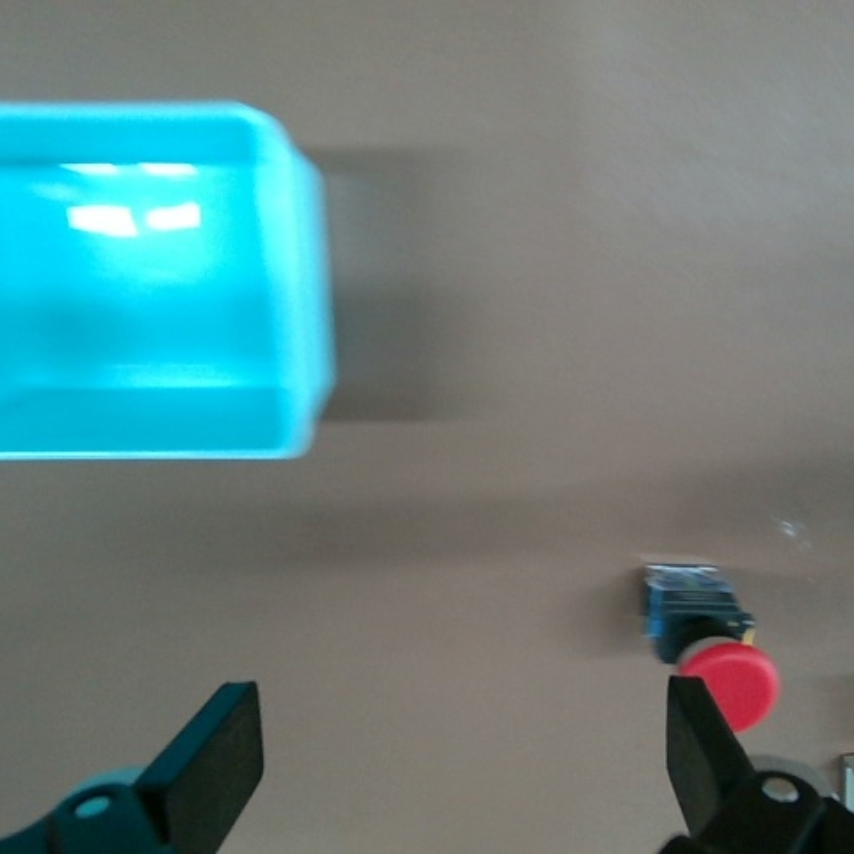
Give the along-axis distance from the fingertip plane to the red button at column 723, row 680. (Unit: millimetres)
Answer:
About 86 millimetres, forward only.
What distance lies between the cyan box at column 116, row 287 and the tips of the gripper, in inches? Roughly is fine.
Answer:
Around 9 inches, I'd say.
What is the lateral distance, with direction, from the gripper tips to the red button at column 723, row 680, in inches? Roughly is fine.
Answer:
It comes to 3 inches to the right.
